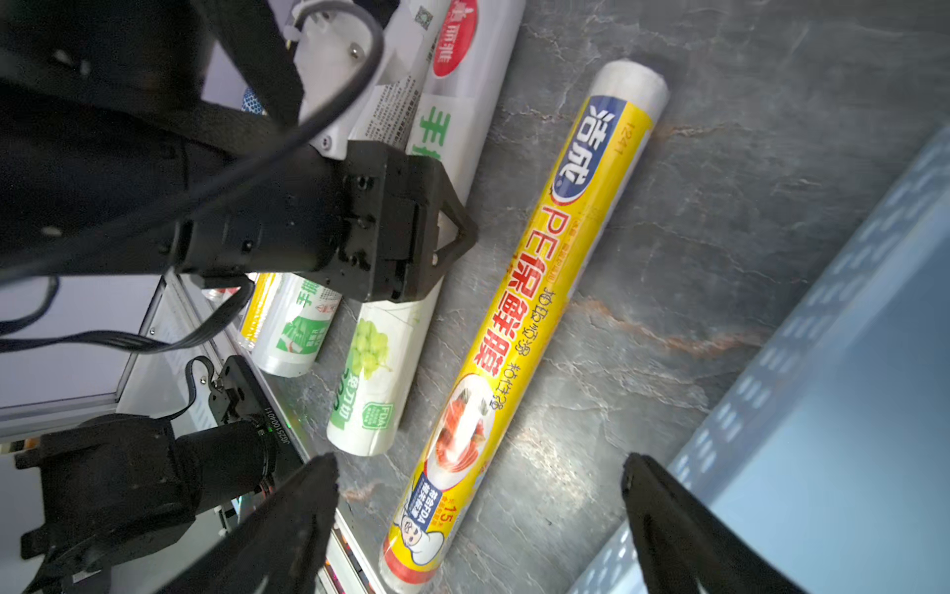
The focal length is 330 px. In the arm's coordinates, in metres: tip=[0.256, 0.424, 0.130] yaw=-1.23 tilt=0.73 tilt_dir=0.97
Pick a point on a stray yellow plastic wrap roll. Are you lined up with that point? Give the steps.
Stray yellow plastic wrap roll: at (628, 95)
Spot straight below the gripper: (567, 402)
Error right in the picture ≈ 0.041 m
Error up in the picture ≈ 0.147 m
Picture right, in the arm's axes = (cos(yaw), sin(yaw)) = (cos(-1.23), sin(-1.23)) = (0.334, -0.942)
Picture up, in the arm's axes = (-sin(yaw), cos(yaw)) = (0.942, 0.334)
Move = error right × picture right + error up × picture up = 0.041 × (0.334, -0.942) + 0.147 × (0.942, 0.334) = (0.152, 0.010) m
Target = tip + move = (0.256, 0.424) + (0.152, 0.010) = (0.408, 0.434) m
Length of the move = √(0.152² + 0.010²) = 0.152 m
Lined up (within 0.02 m)? 0.152 ≥ 0.02, so no
